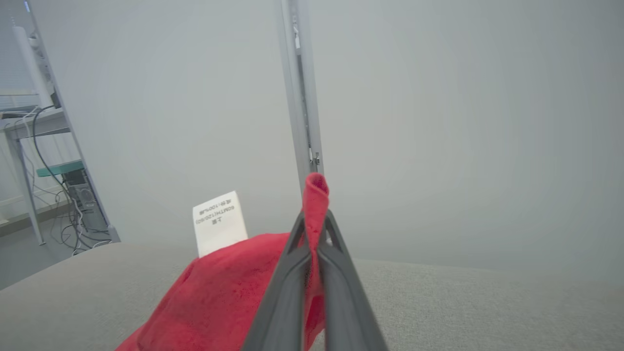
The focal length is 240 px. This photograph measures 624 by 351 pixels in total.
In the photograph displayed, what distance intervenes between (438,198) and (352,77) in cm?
34.9

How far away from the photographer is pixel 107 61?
2.522 feet

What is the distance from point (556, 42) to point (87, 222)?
2259 mm

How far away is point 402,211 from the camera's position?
61.3cm

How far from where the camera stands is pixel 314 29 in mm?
540

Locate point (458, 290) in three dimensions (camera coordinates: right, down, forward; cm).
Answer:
(18.9, 12.2, 30.3)

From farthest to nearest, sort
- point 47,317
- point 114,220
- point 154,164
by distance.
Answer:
point 114,220
point 154,164
point 47,317

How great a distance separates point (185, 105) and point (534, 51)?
847 mm

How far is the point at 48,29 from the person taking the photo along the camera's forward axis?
0.813m

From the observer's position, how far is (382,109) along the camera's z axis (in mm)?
548

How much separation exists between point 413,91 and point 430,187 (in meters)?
0.222

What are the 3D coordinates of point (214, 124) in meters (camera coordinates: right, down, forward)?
(-0.288, -0.211, 0.711)

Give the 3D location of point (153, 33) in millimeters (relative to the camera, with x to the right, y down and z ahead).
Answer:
(-457, -471, 677)

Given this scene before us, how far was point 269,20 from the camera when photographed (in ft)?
1.840

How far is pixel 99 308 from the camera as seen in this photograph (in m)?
0.334

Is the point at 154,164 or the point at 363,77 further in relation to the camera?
the point at 154,164

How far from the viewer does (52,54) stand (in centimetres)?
85.1

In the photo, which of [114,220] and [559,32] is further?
[114,220]

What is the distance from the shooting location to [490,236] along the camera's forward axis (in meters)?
0.556

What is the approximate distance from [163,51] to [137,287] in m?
0.665

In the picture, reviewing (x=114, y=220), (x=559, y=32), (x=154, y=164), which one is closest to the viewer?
(x=559, y=32)

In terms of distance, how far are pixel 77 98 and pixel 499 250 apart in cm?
146.4

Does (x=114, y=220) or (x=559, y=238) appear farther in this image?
(x=114, y=220)
